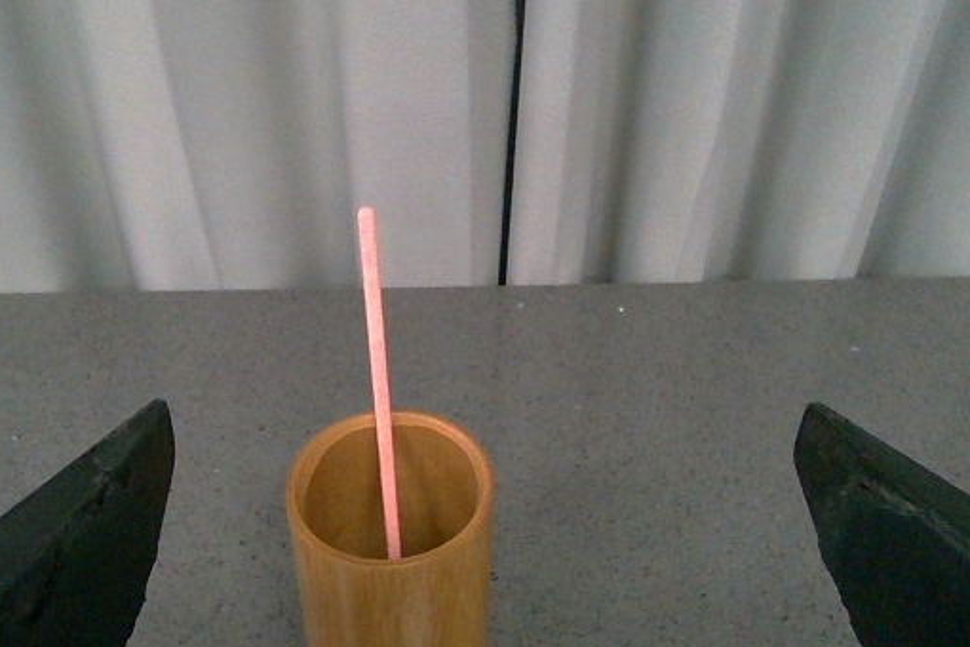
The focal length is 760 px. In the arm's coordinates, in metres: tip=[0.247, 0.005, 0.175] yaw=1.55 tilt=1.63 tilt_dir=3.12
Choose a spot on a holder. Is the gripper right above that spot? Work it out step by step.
Holder: at (390, 568)
Where the gripper would land: below the image
Error right in the image ≈ -0.018 m
Error up in the image ≈ 0.103 m
Image right, in the arm's axes = (cos(yaw), sin(yaw)) = (cos(1.55), sin(1.55)) = (0.021, 1.000)
Image up, in the arm's axes = (-sin(yaw), cos(yaw)) = (-1.000, 0.021)
Move = error right · image right + error up · image up = -0.018 · (0.021, 1.000) + 0.103 · (-1.000, 0.021) = (-0.103, -0.016) m
Goal = tip + move = (0.247, 0.005) + (-0.103, -0.016) = (0.144, -0.011) m
Distance to move = √((-0.103)² + (-0.016)²) = 0.104 m
Lined up (within 0.02 m)? 0.104 ≥ 0.02, so no
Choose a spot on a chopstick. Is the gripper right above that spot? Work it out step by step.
Chopstick: at (379, 379)
Where the gripper would land: below the image
Error right in the image ≈ -0.024 m
Error up in the image ≈ 0.177 m
Image right, in the arm's axes = (cos(yaw), sin(yaw)) = (cos(1.55), sin(1.55)) = (0.021, 1.000)
Image up, in the arm's axes = (-sin(yaw), cos(yaw)) = (-1.000, 0.021)
Move = error right · image right + error up · image up = -0.024 · (0.021, 1.000) + 0.177 · (-1.000, 0.021) = (-0.178, -0.020) m
Goal = tip + move = (0.247, 0.005) + (-0.178, -0.020) = (0.069, -0.015) m
Distance to move = √((-0.178)² + (-0.020)²) = 0.179 m
Lined up (within 0.02 m)? 0.179 ≥ 0.02, so no
